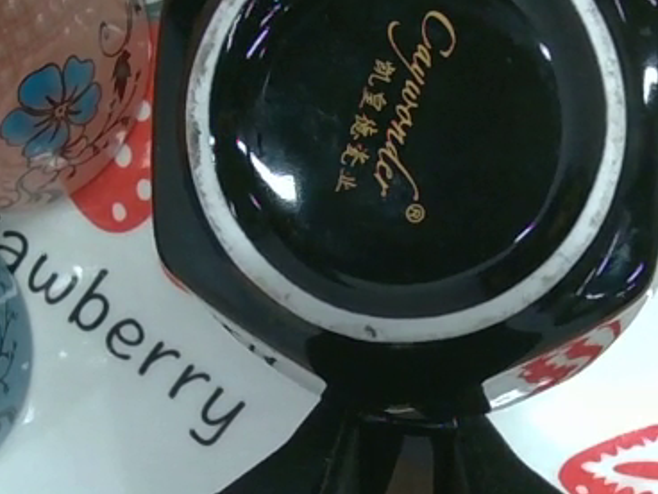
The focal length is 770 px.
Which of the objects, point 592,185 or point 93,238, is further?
point 93,238

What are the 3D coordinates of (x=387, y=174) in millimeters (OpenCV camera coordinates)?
(7, -8, 87)

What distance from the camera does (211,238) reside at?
3.51 inches

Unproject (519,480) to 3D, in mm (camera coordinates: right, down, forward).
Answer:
(24, 29, 94)

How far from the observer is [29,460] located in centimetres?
21.0

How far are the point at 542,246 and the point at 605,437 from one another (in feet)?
0.411

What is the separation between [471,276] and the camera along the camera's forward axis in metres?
0.083

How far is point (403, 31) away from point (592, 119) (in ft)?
0.075

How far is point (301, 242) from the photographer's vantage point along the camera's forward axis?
8.7 cm

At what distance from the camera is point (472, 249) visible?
0.274 feet

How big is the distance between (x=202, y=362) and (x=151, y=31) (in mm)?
84

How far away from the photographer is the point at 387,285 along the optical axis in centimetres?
8.5

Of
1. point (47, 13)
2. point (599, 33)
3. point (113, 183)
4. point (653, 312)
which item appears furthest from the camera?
point (113, 183)

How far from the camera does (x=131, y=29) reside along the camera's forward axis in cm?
19.2

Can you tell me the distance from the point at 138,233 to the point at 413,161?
133mm

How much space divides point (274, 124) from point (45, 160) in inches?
4.31

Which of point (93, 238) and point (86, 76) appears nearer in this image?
point (86, 76)

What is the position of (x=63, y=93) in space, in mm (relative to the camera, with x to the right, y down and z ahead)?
(-55, -32, 171)

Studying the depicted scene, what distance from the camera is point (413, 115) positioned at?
3.40 inches

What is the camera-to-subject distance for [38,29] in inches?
6.24

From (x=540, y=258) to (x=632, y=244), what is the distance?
1.0 cm

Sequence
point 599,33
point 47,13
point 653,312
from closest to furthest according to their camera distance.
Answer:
point 599,33, point 47,13, point 653,312

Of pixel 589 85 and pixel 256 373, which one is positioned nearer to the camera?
pixel 589 85
